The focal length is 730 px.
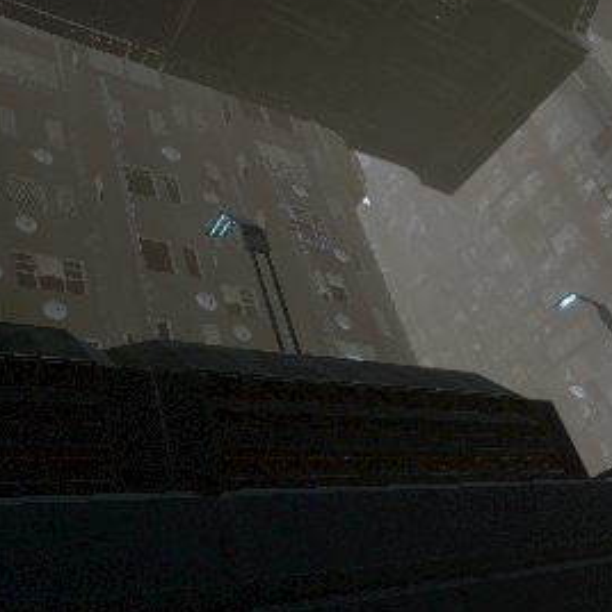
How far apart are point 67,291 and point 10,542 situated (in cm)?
1721

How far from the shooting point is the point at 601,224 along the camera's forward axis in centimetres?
5596

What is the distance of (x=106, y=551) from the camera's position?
15.7 ft

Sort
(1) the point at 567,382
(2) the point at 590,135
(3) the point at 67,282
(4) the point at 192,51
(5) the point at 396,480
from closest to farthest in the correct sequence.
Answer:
1. (5) the point at 396,480
2. (4) the point at 192,51
3. (3) the point at 67,282
4. (2) the point at 590,135
5. (1) the point at 567,382

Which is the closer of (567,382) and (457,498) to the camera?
(457,498)

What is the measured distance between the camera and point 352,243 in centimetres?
3059

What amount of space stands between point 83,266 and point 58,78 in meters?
8.39

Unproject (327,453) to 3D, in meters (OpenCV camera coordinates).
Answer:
(0.22, 1.50, 7.23)

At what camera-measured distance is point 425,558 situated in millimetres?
6347

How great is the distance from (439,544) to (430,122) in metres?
19.2

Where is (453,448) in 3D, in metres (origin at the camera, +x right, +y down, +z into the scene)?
(1.68, 1.65, 8.22)

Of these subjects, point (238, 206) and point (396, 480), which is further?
point (238, 206)

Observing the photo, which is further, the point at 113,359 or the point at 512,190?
the point at 512,190

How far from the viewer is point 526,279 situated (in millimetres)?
60753

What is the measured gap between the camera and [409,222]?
70615 mm

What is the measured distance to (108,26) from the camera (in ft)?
59.5

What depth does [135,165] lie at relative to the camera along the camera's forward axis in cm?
2352

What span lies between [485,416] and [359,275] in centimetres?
2061

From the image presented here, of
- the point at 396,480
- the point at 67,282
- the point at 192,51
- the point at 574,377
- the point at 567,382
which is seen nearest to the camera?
the point at 396,480

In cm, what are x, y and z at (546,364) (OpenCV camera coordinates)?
(1918, 481, 5782)

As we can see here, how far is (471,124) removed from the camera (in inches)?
932

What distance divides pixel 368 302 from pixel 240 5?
13.0 metres

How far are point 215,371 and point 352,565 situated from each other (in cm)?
230
